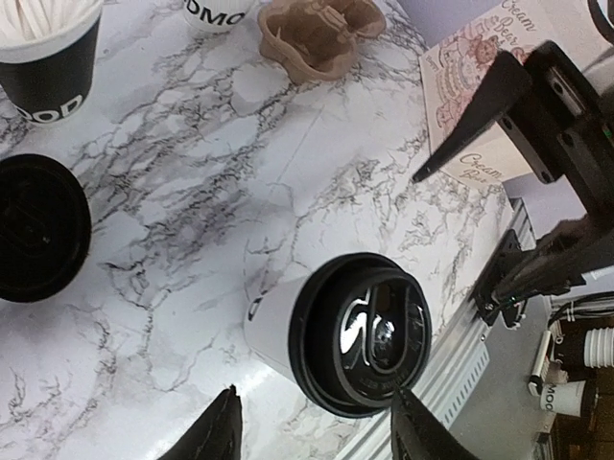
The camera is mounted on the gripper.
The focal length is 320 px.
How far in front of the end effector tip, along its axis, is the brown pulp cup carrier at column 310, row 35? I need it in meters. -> 0.312 m
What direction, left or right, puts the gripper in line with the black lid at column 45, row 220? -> left
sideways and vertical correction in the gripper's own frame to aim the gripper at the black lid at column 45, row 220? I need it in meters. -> 0.172 m to the left, then 0.030 m up
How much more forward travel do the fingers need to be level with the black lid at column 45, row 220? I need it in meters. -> 0.085 m
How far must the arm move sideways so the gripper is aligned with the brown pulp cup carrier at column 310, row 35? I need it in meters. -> 0.005 m to the left
